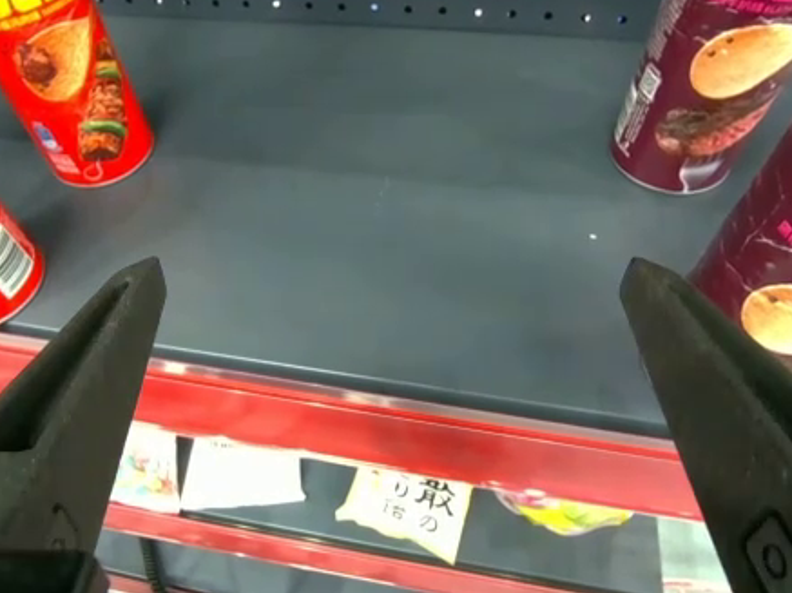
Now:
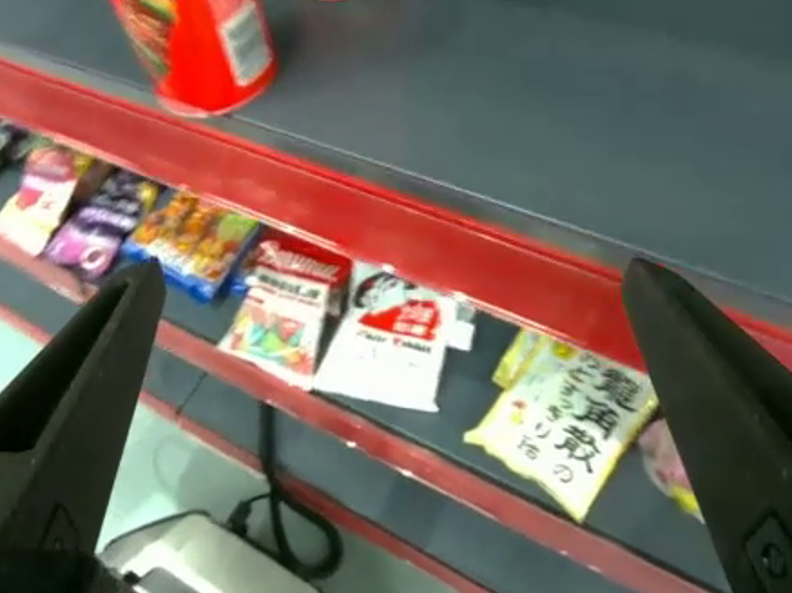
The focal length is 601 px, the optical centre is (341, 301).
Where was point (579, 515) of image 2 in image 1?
[451, 558]
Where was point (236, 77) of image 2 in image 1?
[1, 292]
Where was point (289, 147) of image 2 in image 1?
hidden
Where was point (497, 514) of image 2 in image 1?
[383, 579]
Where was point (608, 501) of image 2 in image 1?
[473, 537]
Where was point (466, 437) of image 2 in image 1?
[338, 516]
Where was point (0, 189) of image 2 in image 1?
out of view
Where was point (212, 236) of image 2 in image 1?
hidden
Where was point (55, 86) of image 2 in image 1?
out of view
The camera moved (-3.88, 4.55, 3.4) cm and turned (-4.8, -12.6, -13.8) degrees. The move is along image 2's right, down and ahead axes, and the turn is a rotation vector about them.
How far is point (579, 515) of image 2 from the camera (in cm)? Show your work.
Match in image 1: (451, 558)
Lens distortion: small
Corrected for the turn = (451, 558) rotated by (4.8, 12.6, 13.8) degrees = (526, 548)
Disparity in x = 526 − 579 = -53 px
Pixels from centre = 526 − 341 = 185 px
Depth = (focal length × move right − pixels from centre × move ahead) ÷ disparity = (601 × (-3.88) − 185 × 3.4) ÷ (-53) = (-2331.88 − 629) ÷ (-53) = -2960.88 ÷ (-53) = 55.9 cm
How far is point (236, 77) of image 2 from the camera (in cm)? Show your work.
Match in image 1: (1, 292)
Lens distortion: small
Corrected for the turn = (1, 292) rotated by (4.8, 12.6, 13.8) degrees = (171, 185)
Disparity in y = 185 − 77 = 108 px
Pixels from centre = 185 − 301 = -116 px
Depth = (focal length × move down − pixels from centre × move ahead) ÷ disparity = (601 × 4.55 − (-116) × 3.4) ÷ 108 = (2734.55 − (-394.4)) ÷ 108 = 3128.95 ÷ 108 = 29.0 cm
